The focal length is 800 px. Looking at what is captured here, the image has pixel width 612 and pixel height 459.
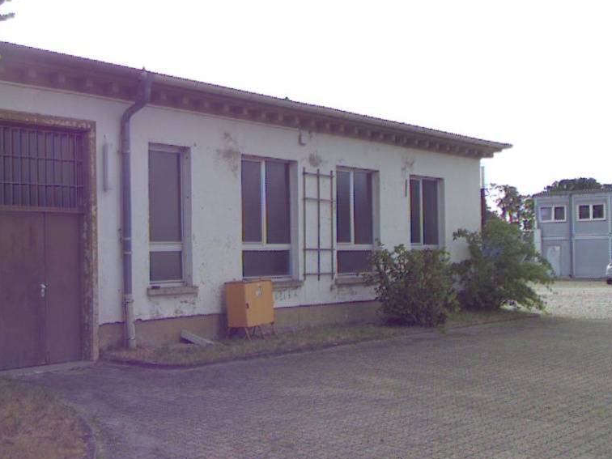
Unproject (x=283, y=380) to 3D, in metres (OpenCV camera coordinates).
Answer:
(-0.29, 1.77, 9.83)

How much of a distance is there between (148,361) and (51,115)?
11.7 ft

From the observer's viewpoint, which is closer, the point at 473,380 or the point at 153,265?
the point at 473,380

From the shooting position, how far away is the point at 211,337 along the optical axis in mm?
12941

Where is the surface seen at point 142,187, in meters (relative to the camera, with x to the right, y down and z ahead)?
(-2.55, -0.64, 12.26)

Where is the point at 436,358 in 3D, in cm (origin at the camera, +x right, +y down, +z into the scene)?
(182, 179, 1218)

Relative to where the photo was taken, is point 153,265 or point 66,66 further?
point 153,265

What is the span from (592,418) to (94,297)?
661 cm

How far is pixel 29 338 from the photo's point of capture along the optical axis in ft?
34.7

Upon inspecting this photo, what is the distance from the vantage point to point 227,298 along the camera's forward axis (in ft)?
44.3

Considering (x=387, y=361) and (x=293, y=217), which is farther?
(x=293, y=217)

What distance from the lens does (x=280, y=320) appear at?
596 inches

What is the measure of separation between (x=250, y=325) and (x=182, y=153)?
3.28 meters

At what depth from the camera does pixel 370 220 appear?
18.0 metres

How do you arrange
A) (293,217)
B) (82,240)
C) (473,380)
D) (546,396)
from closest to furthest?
(546,396) < (473,380) < (82,240) < (293,217)

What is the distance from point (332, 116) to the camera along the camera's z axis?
52.5 ft

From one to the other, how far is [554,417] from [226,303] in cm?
638

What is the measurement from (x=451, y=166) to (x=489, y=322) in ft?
16.1

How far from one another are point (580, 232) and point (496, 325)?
45727 mm

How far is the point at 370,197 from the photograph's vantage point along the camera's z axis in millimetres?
18070

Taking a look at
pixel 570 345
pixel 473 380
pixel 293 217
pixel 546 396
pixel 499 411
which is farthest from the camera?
pixel 293 217

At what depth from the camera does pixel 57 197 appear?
12.4 m

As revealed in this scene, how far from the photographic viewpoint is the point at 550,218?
6121 cm
